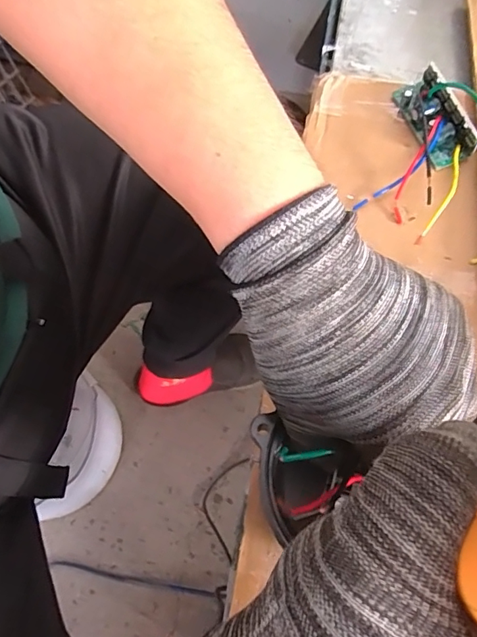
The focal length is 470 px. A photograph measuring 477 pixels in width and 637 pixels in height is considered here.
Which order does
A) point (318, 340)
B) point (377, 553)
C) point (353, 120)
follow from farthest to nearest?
point (353, 120), point (318, 340), point (377, 553)

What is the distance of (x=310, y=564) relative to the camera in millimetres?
121

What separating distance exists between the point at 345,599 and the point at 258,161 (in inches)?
6.42

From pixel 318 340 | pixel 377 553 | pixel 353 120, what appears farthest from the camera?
pixel 353 120

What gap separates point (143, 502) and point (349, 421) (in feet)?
2.361

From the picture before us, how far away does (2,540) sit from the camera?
1.338 feet

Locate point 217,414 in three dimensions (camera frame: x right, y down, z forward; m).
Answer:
(-0.035, 0.187, 0.877)

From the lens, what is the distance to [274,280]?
7.80 inches

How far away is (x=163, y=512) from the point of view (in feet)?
2.671

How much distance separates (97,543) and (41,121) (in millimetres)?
661

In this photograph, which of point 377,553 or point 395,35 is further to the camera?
point 395,35

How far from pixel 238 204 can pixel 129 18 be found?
0.273 feet

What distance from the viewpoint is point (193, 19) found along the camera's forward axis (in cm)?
20.8

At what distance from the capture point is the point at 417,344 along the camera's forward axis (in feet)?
0.662

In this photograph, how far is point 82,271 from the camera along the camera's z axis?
429 millimetres

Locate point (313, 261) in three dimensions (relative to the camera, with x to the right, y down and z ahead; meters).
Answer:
(0.032, -0.022, 0.198)

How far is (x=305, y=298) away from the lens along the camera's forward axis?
7.79 inches

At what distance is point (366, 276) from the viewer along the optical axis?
0.677ft

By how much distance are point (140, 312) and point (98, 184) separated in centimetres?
50.9

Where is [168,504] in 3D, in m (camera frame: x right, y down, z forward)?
(-0.121, 0.337, 0.819)

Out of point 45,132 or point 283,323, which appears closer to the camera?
point 283,323

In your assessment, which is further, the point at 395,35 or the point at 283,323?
the point at 395,35

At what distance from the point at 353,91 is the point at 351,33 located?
64 mm
